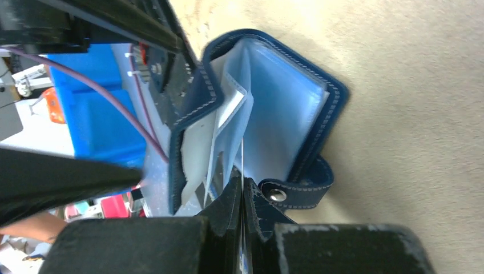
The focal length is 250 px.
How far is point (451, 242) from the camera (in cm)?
9.5
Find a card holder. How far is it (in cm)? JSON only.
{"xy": [264, 98], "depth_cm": 15.3}
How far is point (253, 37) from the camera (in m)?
0.146
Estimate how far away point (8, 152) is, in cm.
8.2
